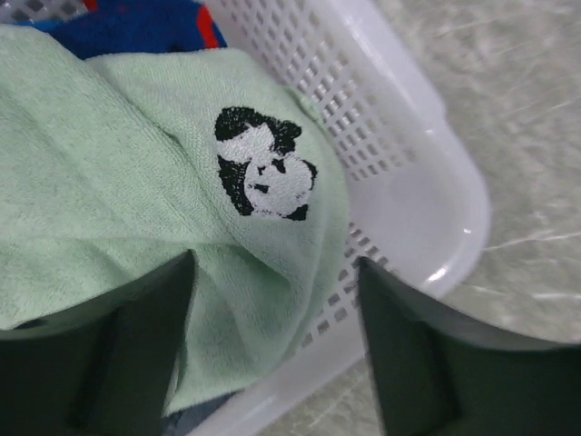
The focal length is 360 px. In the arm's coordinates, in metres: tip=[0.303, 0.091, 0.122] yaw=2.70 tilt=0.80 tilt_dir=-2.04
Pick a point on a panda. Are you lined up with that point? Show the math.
Panda: at (267, 182)
Spot straight below the gripper: (275, 254)
Offset right in the image ≈ -0.004 m
Offset up in the image ≈ 0.035 m
Image right, in the arm's axes = (cos(yaw), sin(yaw)) = (cos(2.70), sin(2.70)) = (-0.904, 0.427)
Image up, in the arm's axes = (-sin(yaw), cos(yaw)) = (-0.427, -0.904)
Move = offset right * image right + offset up * image up = -0.004 * (-0.904, 0.427) + 0.035 * (-0.427, -0.904) = (-0.011, -0.033) m
Target = tip + move = (0.303, 0.091) + (-0.011, -0.033) = (0.292, 0.058) m
Length of the move = sqrt((-0.011)^2 + (-0.033)^2) = 0.035 m
Lined up (within 0.02 m)? 0.035 >= 0.02, so no
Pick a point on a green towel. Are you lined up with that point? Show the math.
Green towel: at (140, 159)
Spot straight below the gripper: (275, 254)
Offset right in the image ≈ -0.063 m
Offset up in the image ≈ 0.043 m
Image right, in the arm's axes = (cos(yaw), sin(yaw)) = (cos(2.70), sin(2.70)) = (-0.904, 0.427)
Image up, in the arm's axes = (-sin(yaw), cos(yaw)) = (-0.427, -0.904)
Move = offset right * image right + offset up * image up = -0.063 * (-0.904, 0.427) + 0.043 * (-0.427, -0.904) = (0.039, -0.066) m
Target = tip + move = (0.303, 0.091) + (0.039, -0.066) = (0.342, 0.025) m
Length of the move = sqrt(0.039^2 + (-0.066)^2) = 0.077 m
Lined up (within 0.02 m)? 0.077 >= 0.02, so no
